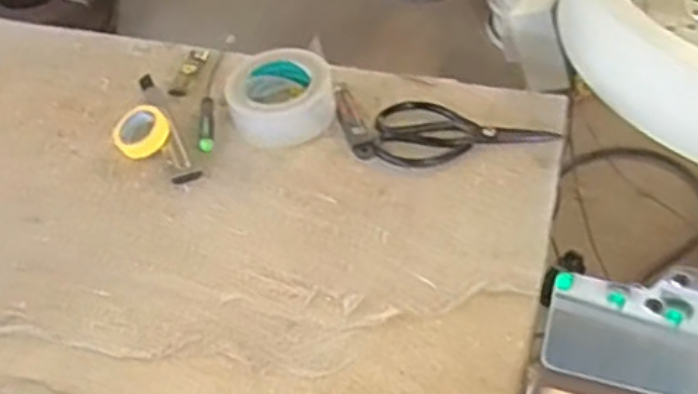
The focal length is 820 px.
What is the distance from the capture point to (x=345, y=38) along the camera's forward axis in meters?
2.78

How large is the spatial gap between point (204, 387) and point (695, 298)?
686 millimetres

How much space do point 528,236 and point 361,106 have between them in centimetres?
24.7

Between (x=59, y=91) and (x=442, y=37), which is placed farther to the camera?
(x=442, y=37)

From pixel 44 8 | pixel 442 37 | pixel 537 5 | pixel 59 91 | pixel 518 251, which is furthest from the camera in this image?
pixel 442 37

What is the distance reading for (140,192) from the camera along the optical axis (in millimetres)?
831

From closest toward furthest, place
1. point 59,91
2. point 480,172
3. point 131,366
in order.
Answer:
point 131,366
point 480,172
point 59,91

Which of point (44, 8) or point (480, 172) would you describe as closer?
point (480, 172)

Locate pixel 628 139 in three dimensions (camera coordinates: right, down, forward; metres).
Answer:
(0.604, -0.124, 1.790)

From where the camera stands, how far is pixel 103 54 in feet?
3.27

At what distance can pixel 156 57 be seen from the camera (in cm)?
99.1

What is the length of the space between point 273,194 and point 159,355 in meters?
0.20

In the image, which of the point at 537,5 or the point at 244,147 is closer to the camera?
the point at 244,147

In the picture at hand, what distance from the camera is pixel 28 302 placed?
28.70 inches

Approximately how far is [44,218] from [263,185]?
21.7cm

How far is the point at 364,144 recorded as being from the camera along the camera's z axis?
857mm

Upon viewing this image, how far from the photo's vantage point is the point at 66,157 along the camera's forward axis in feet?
2.86

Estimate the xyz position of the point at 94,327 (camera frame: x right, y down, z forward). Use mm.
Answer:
(-221, 113, 709)

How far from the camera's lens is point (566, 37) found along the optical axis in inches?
40.33

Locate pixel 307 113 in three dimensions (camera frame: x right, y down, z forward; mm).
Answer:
(-44, -87, 858)

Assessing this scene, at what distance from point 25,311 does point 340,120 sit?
1.205 feet

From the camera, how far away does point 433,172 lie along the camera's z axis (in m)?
0.83

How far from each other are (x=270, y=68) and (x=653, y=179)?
1.14 meters
